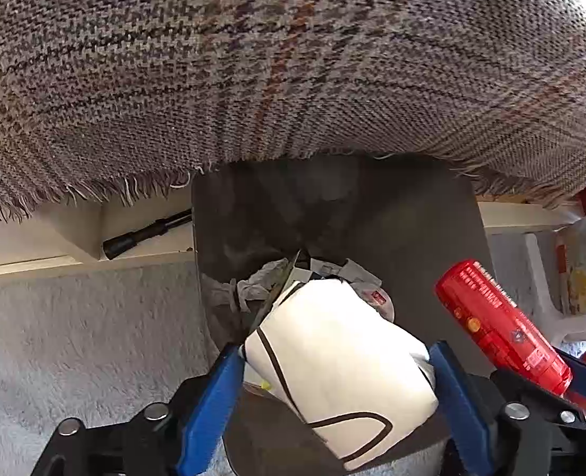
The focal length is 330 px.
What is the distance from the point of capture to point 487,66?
0.314 ft

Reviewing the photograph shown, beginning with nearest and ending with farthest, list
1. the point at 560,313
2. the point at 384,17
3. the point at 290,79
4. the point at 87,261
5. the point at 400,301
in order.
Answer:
the point at 384,17, the point at 290,79, the point at 400,301, the point at 87,261, the point at 560,313

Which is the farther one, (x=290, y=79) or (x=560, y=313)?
(x=560, y=313)

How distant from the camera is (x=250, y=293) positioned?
0.164 meters

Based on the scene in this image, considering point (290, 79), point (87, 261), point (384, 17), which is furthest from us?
point (87, 261)

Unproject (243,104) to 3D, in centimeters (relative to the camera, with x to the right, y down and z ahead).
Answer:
(-2.0, -5.0, 11.5)

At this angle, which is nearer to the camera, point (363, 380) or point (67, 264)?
point (363, 380)

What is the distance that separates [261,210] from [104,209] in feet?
0.830

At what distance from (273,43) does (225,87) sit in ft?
0.082

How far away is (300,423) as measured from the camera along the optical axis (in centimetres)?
14.9

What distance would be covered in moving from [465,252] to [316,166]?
0.370 feet

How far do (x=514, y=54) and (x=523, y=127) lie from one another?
0.068m

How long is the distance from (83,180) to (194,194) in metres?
0.063

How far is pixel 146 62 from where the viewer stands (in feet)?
0.267

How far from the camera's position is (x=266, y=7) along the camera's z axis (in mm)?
72

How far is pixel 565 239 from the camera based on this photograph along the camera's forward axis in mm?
475

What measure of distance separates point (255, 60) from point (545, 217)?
605mm

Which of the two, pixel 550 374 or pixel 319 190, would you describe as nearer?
pixel 550 374

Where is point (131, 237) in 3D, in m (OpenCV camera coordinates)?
(-0.179, -0.004, 0.331)

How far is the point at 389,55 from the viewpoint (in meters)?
0.095

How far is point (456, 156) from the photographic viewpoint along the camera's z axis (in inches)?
7.32

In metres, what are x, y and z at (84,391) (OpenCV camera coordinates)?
(-0.270, 0.181, 0.315)

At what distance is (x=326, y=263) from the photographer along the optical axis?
0.176 m
